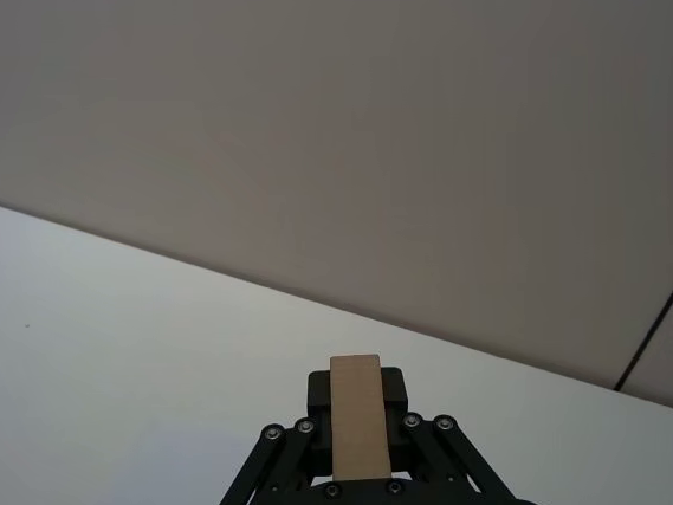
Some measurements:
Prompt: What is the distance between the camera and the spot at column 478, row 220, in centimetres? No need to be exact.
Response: Maybe 40 cm.

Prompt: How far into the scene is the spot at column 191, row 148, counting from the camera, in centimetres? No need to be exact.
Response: Looks like 48 cm.

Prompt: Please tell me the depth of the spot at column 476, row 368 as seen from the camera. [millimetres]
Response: Its depth is about 423 mm.

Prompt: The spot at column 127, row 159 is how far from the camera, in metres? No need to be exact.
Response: Looks like 0.51 m.

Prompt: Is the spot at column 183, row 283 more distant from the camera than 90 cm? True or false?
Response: false

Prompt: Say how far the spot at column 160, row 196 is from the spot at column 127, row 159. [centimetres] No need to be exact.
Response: Somewhere around 5 cm.

